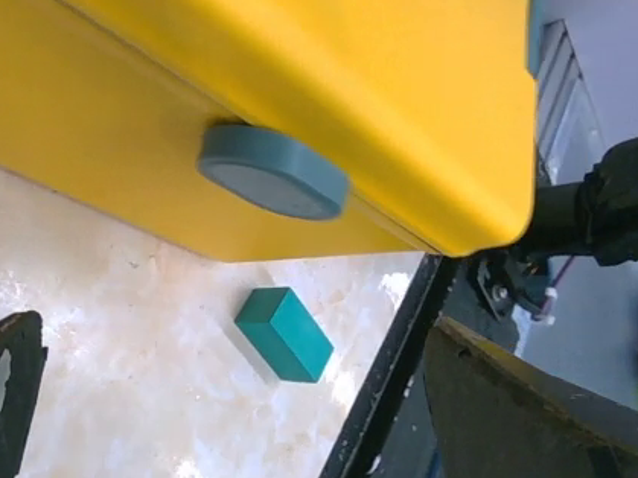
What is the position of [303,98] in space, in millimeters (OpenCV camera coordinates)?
(-4, -34, 163)

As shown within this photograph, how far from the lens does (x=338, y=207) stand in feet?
0.638

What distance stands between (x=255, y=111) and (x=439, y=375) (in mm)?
77

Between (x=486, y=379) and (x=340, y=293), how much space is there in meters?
0.303

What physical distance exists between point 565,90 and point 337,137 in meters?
0.690

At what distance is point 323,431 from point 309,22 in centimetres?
28.9

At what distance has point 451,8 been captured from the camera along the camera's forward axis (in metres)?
0.216

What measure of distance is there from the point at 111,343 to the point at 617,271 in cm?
75.5

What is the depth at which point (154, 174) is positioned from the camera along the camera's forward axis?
219mm

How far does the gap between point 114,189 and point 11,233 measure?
0.155 feet

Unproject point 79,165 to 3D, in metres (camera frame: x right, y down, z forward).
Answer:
(-0.084, -0.026, 0.223)

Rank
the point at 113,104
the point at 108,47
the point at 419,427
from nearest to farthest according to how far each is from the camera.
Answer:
the point at 108,47, the point at 113,104, the point at 419,427

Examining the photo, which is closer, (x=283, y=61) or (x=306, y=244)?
(x=283, y=61)

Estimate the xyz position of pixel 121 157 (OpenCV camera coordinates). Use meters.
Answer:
(-0.065, -0.027, 0.210)

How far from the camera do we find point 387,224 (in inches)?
9.03

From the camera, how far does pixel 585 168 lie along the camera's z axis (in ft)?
2.702

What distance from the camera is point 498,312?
579 millimetres

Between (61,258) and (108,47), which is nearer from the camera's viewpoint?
(108,47)

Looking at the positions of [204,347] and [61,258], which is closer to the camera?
[61,258]

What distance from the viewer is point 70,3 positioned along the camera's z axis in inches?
5.18

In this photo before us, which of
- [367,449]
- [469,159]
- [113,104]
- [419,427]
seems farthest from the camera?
[419,427]

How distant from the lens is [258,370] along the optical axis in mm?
353

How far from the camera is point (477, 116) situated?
8.77 inches
